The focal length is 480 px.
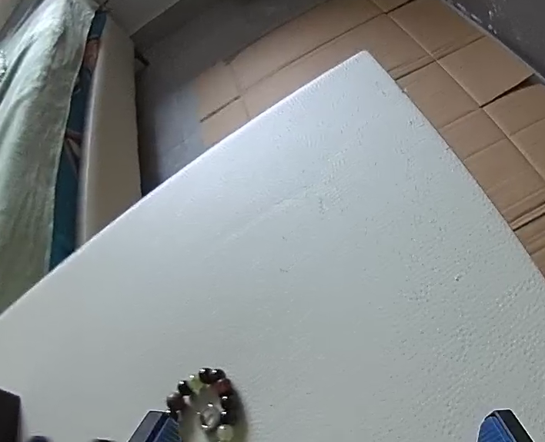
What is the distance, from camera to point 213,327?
0.241 meters

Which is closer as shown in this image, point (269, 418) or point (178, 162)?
point (269, 418)

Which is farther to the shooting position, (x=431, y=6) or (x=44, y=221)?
(x=431, y=6)

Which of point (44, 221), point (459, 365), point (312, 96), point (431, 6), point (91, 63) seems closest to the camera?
point (459, 365)

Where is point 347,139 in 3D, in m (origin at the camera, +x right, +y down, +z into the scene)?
(0.041, -0.046, 0.258)

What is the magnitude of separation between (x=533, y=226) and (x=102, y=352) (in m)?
0.594

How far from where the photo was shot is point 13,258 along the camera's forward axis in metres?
0.525

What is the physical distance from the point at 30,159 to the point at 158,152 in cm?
57.2

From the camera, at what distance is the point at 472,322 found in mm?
170

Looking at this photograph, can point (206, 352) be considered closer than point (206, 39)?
Yes

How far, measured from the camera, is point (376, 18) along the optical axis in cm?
108.8

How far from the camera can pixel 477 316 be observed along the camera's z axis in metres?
0.170

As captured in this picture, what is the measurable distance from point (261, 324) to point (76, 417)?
0.144 meters

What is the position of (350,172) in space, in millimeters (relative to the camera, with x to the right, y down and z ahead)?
(40, -26, 245)

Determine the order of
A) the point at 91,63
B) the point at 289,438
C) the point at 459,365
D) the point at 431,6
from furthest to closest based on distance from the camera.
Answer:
the point at 91,63 > the point at 431,6 > the point at 289,438 > the point at 459,365

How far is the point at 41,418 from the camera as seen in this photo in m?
0.281

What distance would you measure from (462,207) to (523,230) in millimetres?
503

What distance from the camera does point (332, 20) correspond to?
117.4cm

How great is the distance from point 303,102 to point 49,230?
0.473 meters

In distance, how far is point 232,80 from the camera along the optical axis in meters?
1.243

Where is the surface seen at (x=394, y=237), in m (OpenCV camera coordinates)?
(0.055, 0.007, 0.210)

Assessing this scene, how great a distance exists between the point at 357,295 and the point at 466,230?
0.184ft

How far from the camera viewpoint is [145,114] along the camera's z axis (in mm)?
1394
